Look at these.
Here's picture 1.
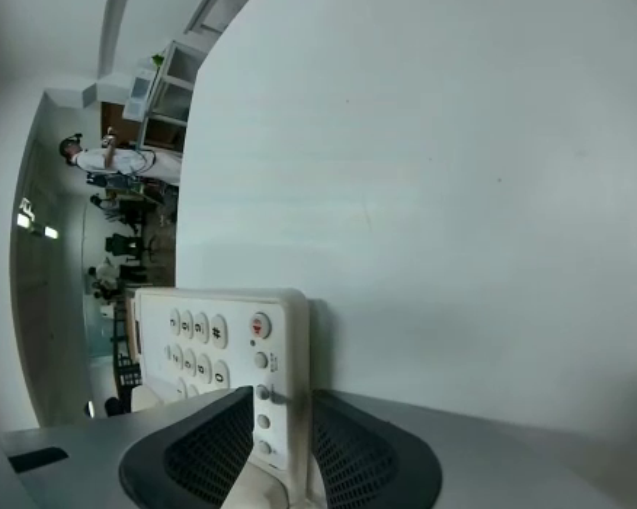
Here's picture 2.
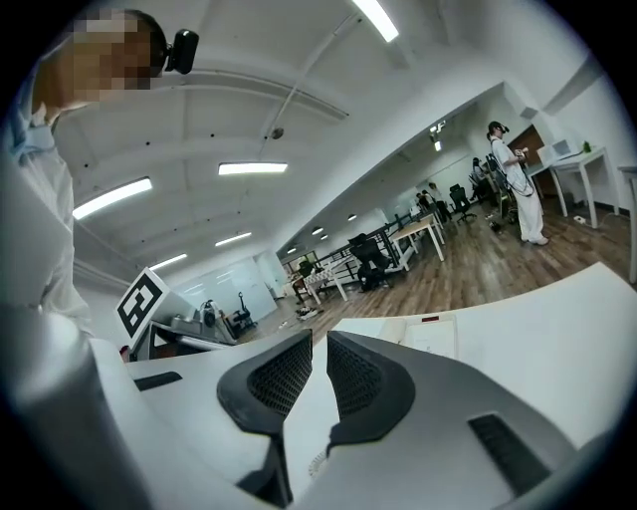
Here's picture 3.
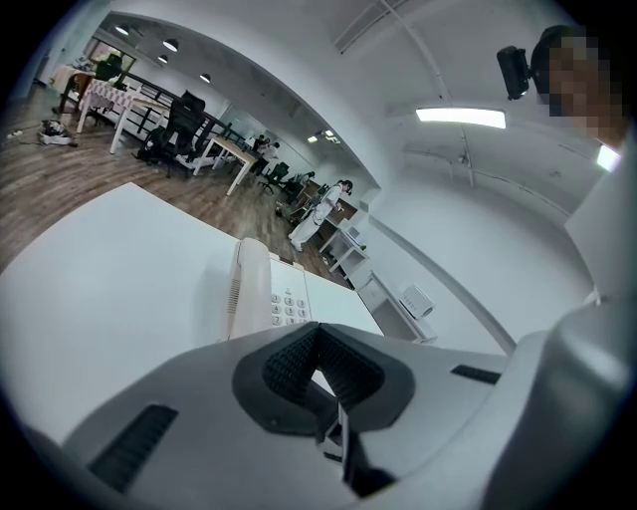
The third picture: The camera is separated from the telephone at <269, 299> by 0.6 feet.
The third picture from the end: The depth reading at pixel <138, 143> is 7.4 feet.
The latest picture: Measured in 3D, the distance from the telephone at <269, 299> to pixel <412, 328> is 5.0 feet.
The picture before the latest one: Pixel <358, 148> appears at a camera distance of 8.3 feet.
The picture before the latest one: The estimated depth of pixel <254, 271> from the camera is 17.2 feet.
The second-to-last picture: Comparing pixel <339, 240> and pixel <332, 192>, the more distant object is pixel <339, 240>.
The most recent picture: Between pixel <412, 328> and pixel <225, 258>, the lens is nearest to pixel <225, 258>.
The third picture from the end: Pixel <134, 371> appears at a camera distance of 6.0 feet.
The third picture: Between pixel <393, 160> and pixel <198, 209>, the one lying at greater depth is pixel <393, 160>.
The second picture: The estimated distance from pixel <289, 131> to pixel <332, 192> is 5.2 feet.
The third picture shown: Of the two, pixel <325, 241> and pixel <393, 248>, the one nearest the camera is pixel <393, 248>.
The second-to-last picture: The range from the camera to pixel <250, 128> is 6.5 feet.
